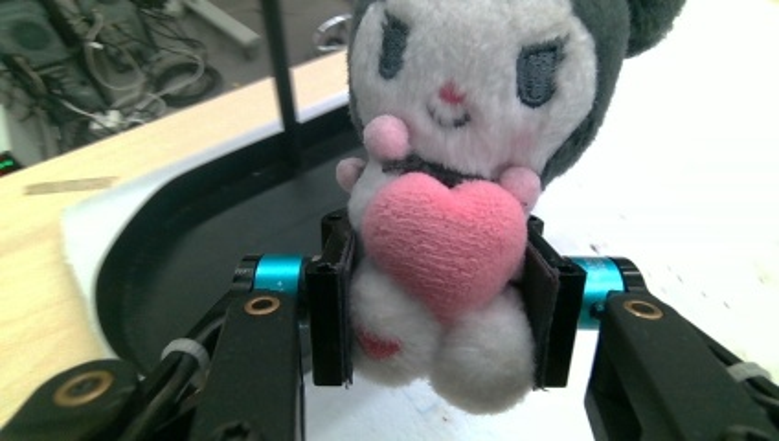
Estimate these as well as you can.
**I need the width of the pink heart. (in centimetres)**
Approximately 3.2 cm.

